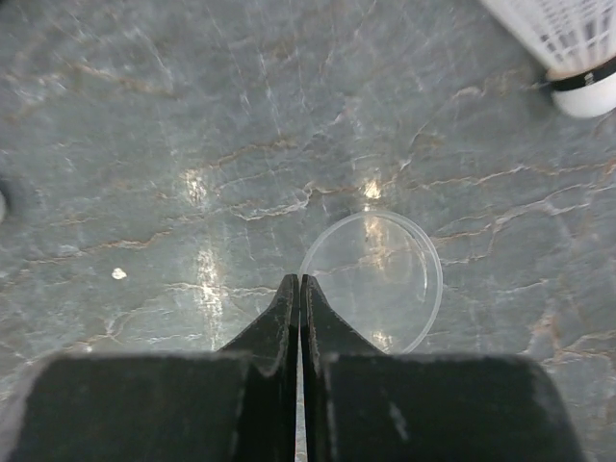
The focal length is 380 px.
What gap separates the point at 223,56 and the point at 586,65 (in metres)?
0.151

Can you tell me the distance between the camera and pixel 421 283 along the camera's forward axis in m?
0.190

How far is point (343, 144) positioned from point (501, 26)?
87mm

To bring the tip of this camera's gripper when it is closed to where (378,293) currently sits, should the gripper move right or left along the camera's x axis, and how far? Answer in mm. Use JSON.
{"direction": "right", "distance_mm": 39}

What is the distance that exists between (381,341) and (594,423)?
4.81 inches

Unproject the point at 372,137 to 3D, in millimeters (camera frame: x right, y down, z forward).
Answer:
(32, -45, 178)

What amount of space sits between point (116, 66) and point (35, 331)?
0.493 feet

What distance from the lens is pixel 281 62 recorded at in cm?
17.4

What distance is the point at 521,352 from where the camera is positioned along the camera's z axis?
0.193 metres

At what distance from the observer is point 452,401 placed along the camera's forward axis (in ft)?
0.103

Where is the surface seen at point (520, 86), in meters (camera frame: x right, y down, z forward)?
(0.098, -0.067, 0.170)

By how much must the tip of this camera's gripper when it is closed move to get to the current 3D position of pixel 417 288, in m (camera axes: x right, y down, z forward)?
(0.058, 0.008, 0.041)

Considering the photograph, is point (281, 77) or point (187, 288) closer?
point (281, 77)

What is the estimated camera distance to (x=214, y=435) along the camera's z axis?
0.098ft

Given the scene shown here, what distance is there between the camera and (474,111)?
173mm

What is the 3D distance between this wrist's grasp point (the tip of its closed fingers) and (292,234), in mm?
45

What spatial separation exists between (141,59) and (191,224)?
8.2 centimetres

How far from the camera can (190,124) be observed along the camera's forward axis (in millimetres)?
182

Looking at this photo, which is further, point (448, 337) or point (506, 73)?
point (448, 337)

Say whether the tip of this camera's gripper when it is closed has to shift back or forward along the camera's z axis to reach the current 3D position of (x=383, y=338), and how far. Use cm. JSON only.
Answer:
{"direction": "forward", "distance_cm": 4.7}

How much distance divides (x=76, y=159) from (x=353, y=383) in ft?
0.665

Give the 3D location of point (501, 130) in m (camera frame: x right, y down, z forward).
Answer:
(0.091, -0.047, 0.174)

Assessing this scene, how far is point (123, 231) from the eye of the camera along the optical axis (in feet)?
0.636

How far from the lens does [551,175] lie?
0.177 metres
